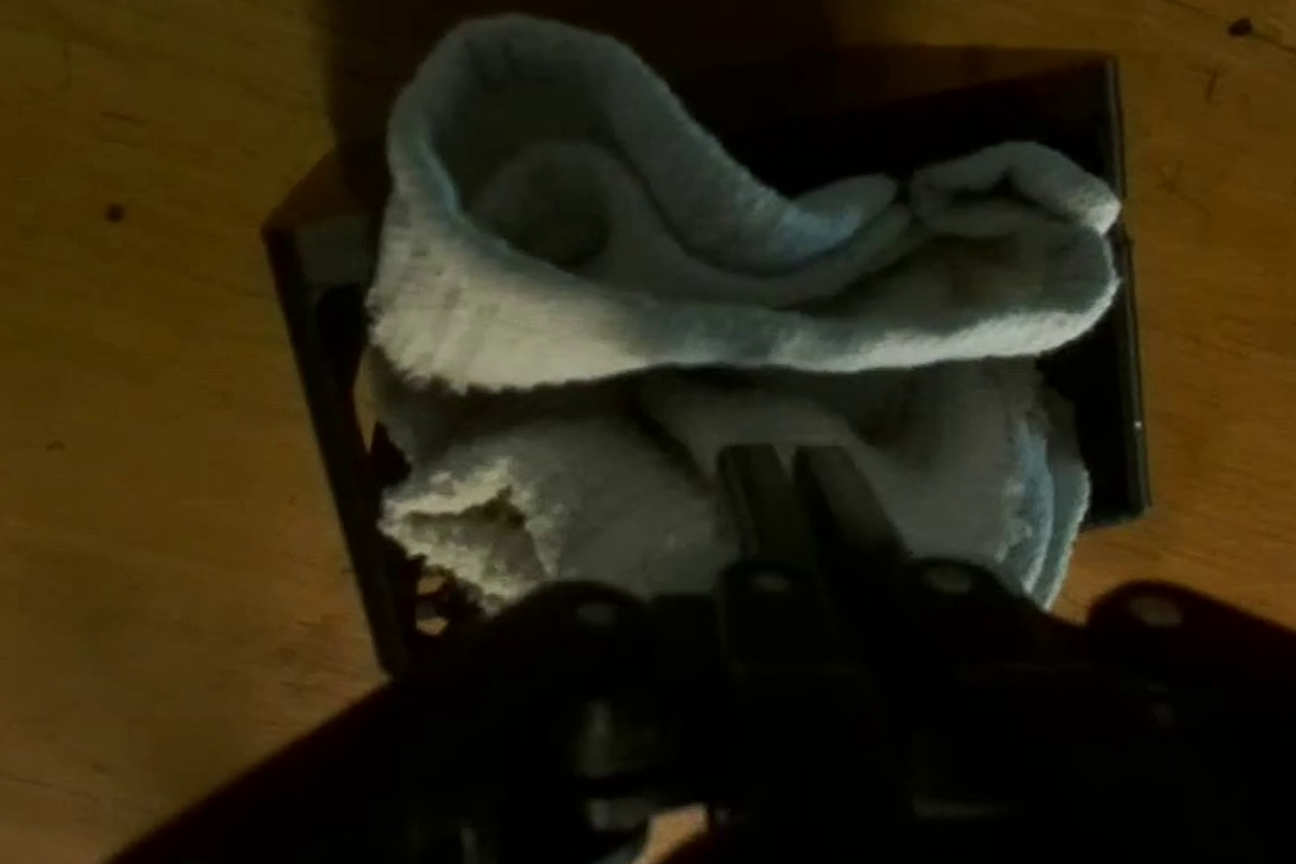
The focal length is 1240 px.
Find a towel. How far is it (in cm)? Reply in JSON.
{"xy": [639, 314], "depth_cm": 16.1}
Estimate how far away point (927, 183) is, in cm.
18.7
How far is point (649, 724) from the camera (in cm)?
12.1
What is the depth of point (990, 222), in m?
0.18
